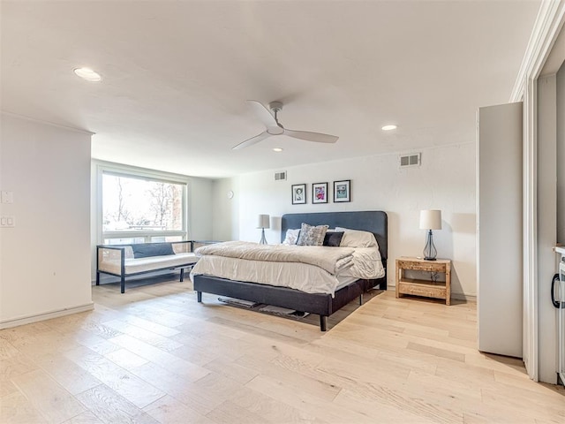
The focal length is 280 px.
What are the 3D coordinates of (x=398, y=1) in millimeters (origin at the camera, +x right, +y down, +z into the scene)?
(618, -1121, 1478)

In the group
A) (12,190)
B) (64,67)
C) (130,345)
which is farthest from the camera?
(12,190)

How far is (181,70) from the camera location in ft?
7.01

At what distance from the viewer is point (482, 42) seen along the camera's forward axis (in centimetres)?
184

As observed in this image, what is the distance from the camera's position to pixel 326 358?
2.26m

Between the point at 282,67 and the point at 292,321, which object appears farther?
the point at 292,321

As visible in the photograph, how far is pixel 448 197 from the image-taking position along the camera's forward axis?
4.23 metres

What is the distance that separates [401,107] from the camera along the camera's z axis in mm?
2850

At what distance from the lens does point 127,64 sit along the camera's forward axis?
2.04m

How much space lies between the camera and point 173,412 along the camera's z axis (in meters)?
1.62

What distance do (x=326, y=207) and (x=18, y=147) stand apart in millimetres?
4446

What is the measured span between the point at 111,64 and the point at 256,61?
107 cm

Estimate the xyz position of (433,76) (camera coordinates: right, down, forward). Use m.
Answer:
(1.23, -1.10, 2.25)

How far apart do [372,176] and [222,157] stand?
269cm

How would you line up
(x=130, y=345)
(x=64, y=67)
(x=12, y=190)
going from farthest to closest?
(x=12, y=190) → (x=130, y=345) → (x=64, y=67)

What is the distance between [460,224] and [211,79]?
3.94 metres

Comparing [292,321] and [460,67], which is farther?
[292,321]

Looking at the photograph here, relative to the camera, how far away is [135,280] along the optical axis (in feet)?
17.8

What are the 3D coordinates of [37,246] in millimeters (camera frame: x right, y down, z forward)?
(-2826, 392, 3201)

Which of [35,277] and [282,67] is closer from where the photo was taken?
[282,67]

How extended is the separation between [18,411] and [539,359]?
11.0 ft

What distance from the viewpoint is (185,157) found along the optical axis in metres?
4.94

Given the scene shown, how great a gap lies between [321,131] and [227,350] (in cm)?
268
